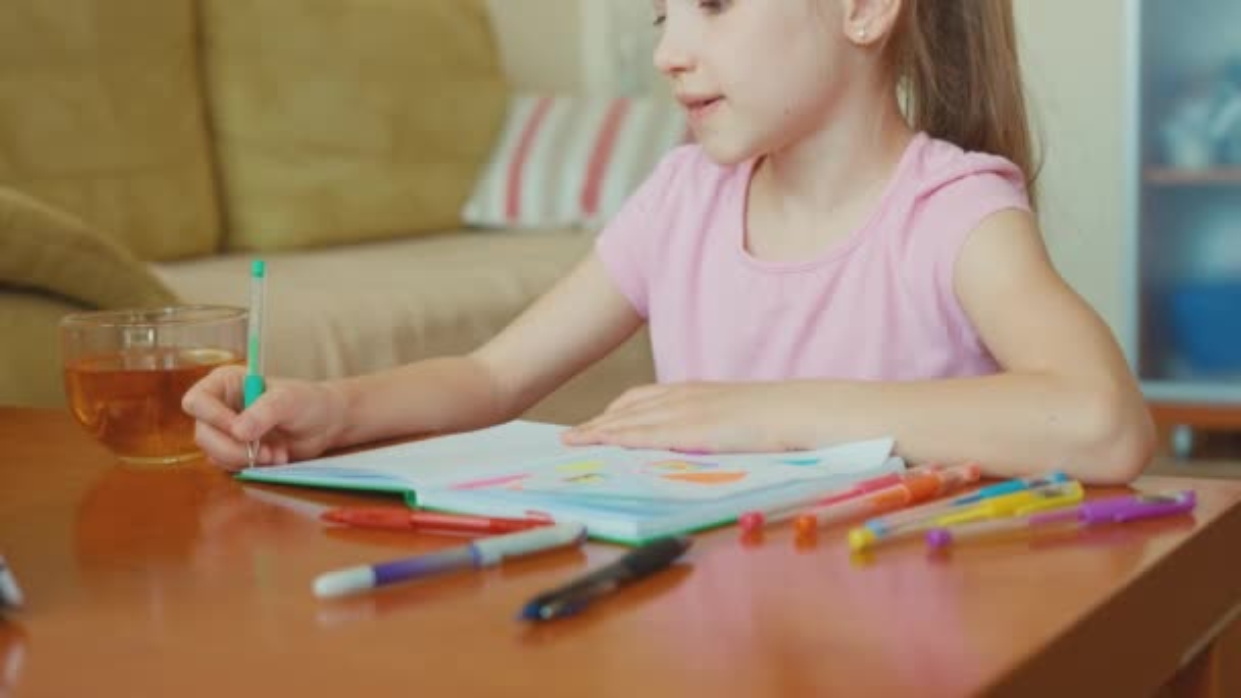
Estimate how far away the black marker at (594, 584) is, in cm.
140.5
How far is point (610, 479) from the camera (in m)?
1.639
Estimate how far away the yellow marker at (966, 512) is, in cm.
153.0
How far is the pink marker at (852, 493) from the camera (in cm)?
156.8
